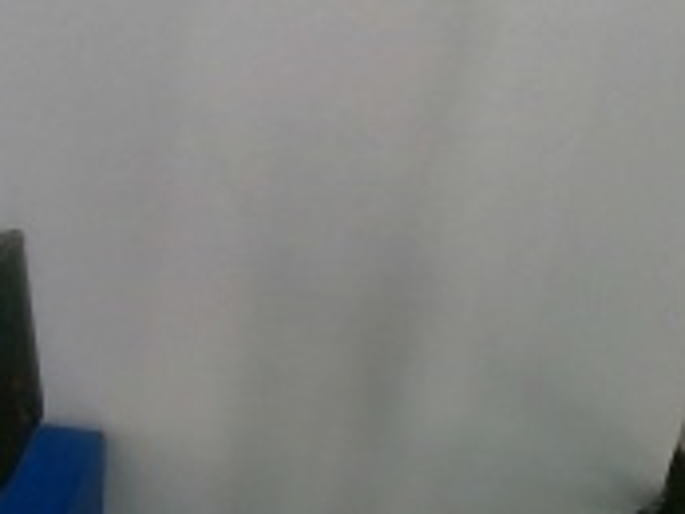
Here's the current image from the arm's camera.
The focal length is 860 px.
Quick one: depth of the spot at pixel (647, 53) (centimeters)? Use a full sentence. The spot at pixel (647, 53) appears at a camera distance of 18.9 cm.
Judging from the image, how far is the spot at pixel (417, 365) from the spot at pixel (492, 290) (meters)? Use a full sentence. The 3D distance between the spot at pixel (417, 365) and the spot at pixel (492, 290) comes to 0.026 m.
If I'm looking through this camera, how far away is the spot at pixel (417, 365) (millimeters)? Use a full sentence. From the lens, the spot at pixel (417, 365) is about 210 mm away.
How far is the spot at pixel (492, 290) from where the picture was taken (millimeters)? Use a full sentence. The estimated depth of the spot at pixel (492, 290) from the camera is 204 mm.
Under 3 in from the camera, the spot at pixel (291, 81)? No
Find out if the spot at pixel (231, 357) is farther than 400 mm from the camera No
